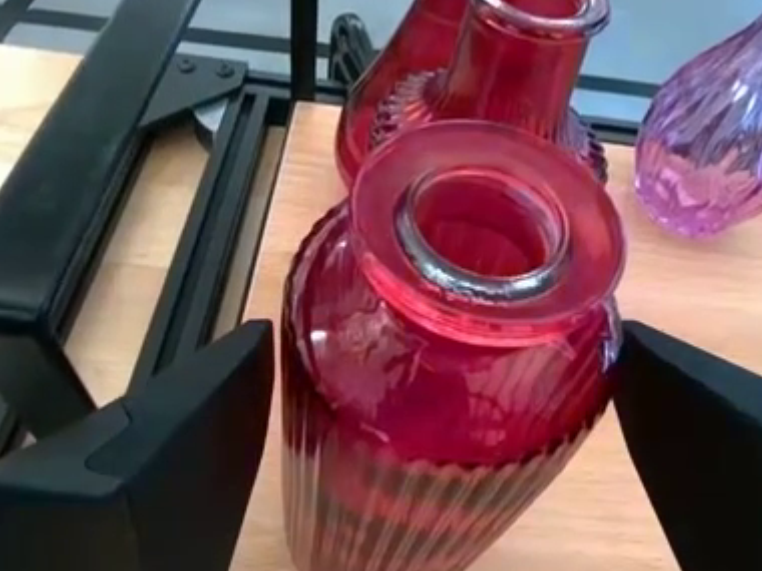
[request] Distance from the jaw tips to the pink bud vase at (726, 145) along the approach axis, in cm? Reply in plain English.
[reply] The gripper's remaining advance to be level with the pink bud vase at (726, 145) is 13 centimeters.
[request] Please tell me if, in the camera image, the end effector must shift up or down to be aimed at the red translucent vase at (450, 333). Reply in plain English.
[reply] Aiming the end effector at the red translucent vase at (450, 333) requires, in the camera image, a move up.
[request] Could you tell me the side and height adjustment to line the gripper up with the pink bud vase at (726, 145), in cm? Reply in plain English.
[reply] In the wrist camera view, aligning the jaws with the pink bud vase at (726, 145) takes a move of 11 centimeters right and 1 centimeter up.
